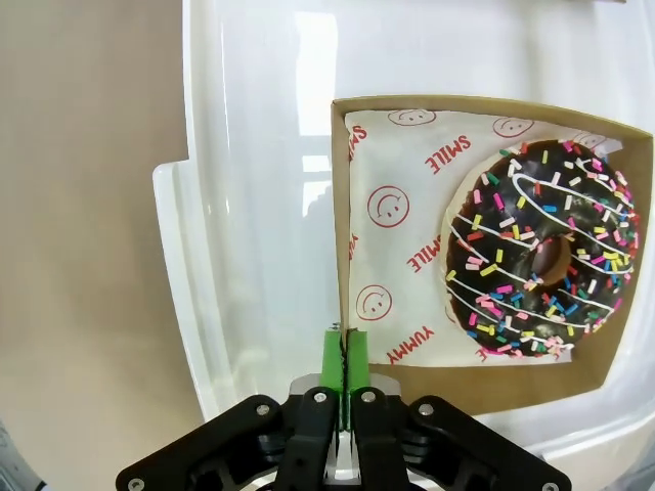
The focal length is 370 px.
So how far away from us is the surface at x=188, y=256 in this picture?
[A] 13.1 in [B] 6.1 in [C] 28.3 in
B
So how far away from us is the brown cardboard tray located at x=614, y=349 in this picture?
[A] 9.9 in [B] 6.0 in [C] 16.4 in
B
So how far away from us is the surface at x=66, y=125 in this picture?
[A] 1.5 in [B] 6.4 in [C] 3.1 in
B
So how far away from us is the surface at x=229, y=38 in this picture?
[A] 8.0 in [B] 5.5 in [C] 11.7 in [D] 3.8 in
B
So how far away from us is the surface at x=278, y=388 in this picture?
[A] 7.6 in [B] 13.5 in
A
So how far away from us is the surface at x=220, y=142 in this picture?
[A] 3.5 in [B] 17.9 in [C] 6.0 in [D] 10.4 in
C
